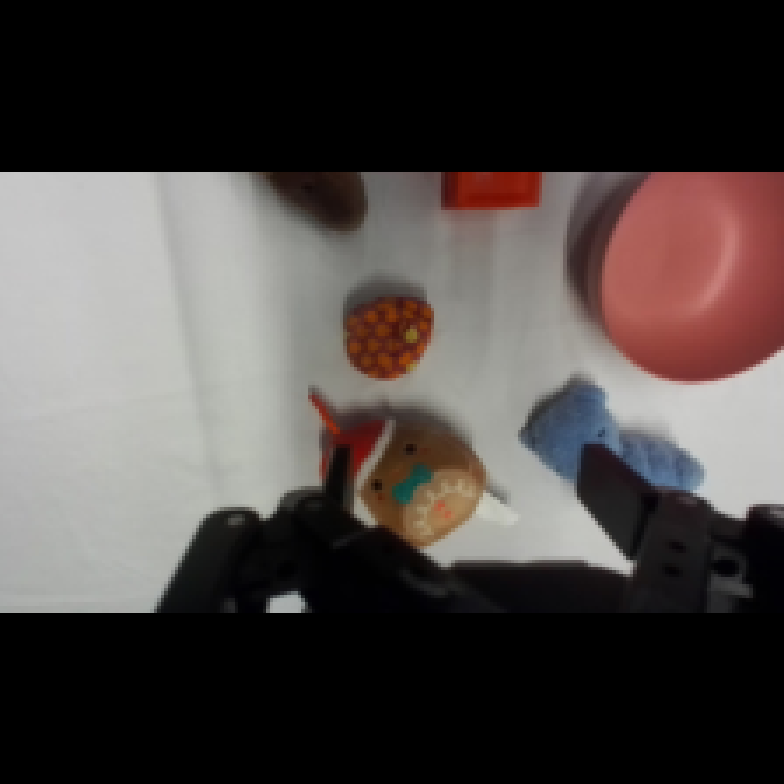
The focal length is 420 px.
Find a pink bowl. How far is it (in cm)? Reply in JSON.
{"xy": [691, 271], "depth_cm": 34.8}
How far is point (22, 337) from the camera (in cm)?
33.7
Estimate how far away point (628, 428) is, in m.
0.403
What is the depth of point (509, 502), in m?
0.425
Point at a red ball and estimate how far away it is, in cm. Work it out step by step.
Location: (390, 334)
Edges: (344, 337), (428, 337)
Span in pixels = 428 - 344 = 84 px
Physical span: about 6.3 cm
Distance = focal length * physical span / span in pixels = 420 * 6.3 / 84 = 31.5 cm
